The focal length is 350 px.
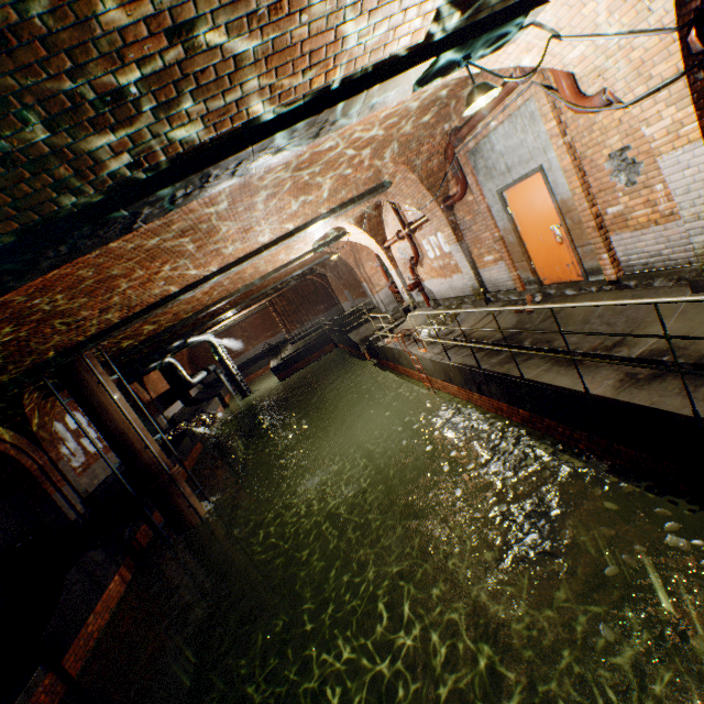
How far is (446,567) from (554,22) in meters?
11.1

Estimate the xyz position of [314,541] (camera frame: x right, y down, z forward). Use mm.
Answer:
(-1479, 7395, 13719)

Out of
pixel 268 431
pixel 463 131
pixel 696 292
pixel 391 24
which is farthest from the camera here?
pixel 268 431

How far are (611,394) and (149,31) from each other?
558 cm

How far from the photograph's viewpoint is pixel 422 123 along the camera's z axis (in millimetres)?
6891

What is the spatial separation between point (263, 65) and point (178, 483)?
10.4 meters

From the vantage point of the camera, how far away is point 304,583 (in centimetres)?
1192

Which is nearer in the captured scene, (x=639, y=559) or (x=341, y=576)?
(x=639, y=559)

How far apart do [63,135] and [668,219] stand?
6.72 m

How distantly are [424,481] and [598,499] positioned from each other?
305 inches

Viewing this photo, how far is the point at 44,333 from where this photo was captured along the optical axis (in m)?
6.42

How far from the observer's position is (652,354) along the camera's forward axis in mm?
4504

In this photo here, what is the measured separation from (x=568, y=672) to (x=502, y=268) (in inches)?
315

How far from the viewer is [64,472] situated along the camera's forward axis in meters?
12.1

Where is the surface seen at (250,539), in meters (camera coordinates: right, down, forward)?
(-4.42, 8.14, 15.28)

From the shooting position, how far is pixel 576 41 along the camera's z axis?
400 centimetres

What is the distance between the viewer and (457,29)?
3.51 m

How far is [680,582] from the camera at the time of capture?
5.05 metres

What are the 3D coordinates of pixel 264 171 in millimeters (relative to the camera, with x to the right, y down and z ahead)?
(-1232, -2548, 4957)

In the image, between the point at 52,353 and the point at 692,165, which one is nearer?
the point at 692,165

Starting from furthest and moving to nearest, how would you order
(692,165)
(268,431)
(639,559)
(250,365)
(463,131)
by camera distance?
1. (250,365)
2. (268,431)
3. (463,131)
4. (639,559)
5. (692,165)

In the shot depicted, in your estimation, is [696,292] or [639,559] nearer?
[696,292]

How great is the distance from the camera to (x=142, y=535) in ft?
36.2
